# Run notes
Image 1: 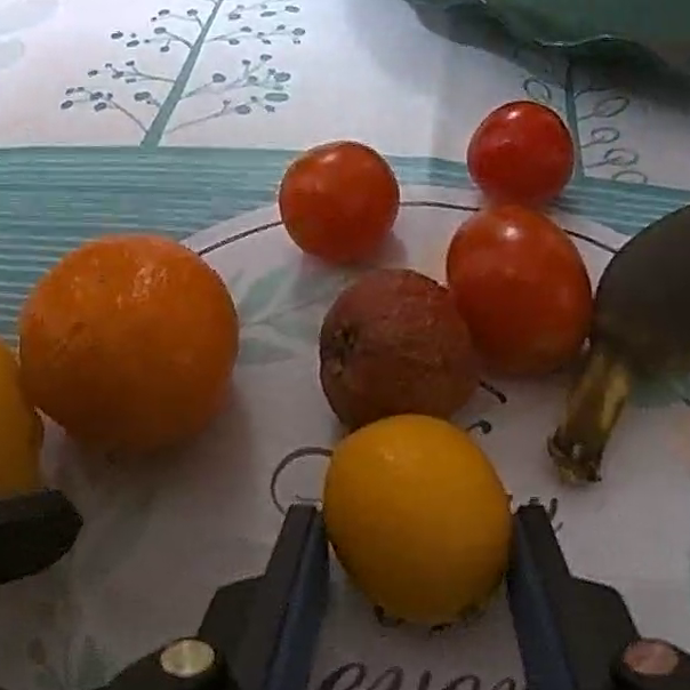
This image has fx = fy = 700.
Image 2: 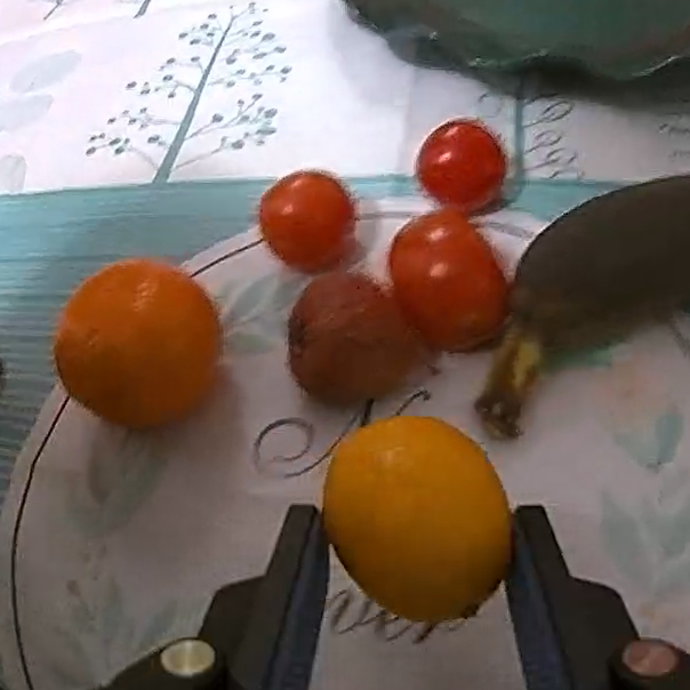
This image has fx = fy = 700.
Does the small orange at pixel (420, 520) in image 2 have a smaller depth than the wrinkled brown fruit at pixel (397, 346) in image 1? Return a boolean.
true

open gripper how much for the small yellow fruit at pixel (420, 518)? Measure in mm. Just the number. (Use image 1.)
30

